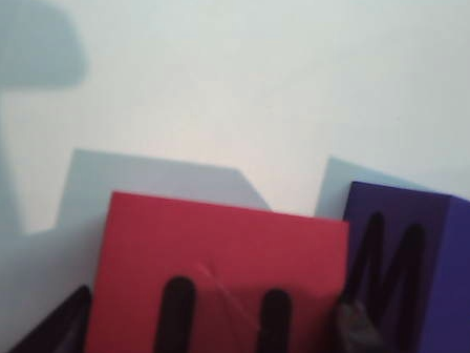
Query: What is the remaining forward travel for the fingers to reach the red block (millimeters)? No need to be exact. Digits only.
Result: 8
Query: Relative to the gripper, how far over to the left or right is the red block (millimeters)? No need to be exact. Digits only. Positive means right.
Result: 8
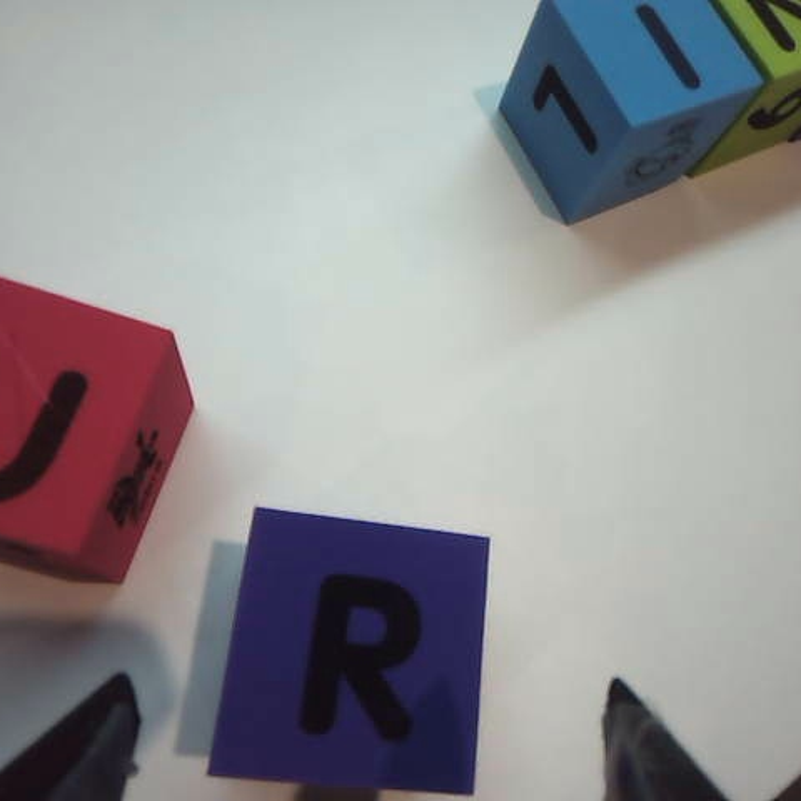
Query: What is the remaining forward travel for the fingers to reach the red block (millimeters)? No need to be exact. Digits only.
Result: 69
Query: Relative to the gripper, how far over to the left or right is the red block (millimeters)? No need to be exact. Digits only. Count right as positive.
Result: -72
